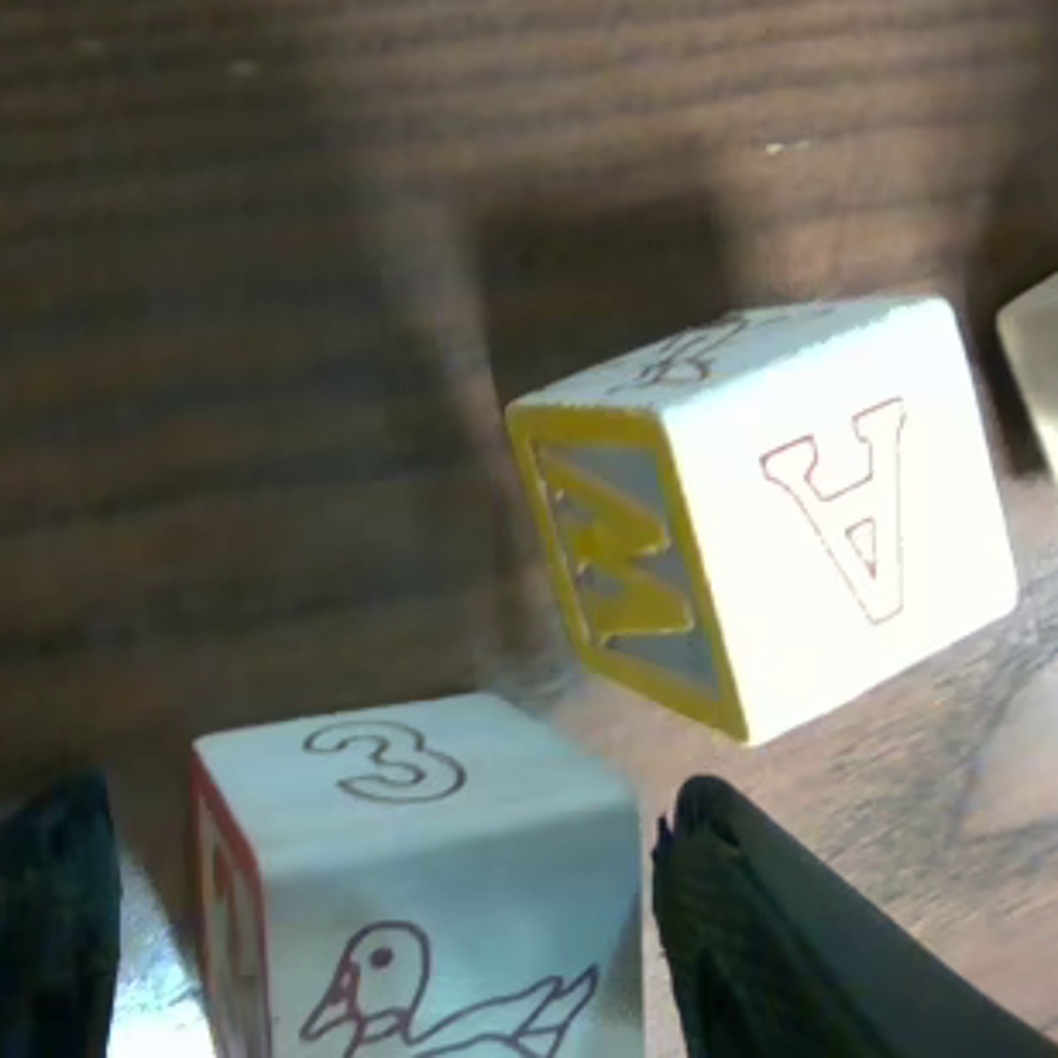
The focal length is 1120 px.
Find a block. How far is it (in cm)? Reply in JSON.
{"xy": [750, 462], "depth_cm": 8.9}
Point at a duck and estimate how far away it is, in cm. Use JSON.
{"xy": [376, 960], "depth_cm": 7.7}
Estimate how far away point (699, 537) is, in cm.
8.7
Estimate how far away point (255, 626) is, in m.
0.106
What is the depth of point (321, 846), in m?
0.077
